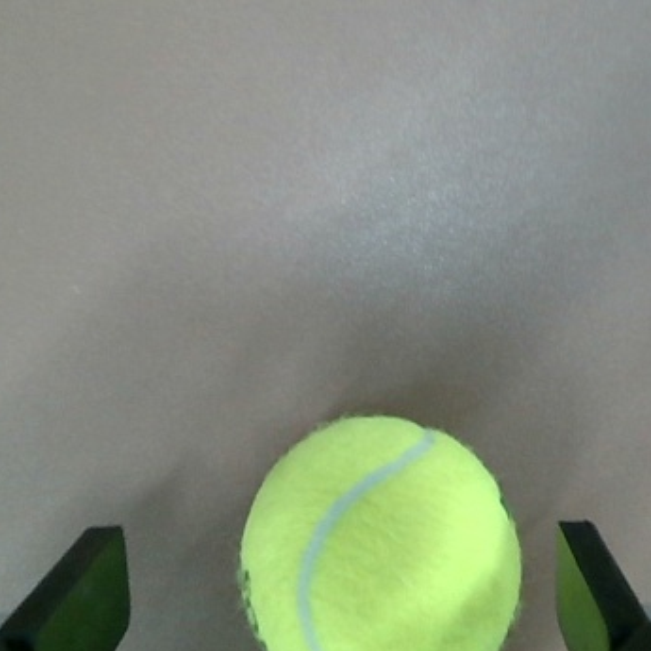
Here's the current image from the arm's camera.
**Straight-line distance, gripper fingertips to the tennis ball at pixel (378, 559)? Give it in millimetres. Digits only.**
9

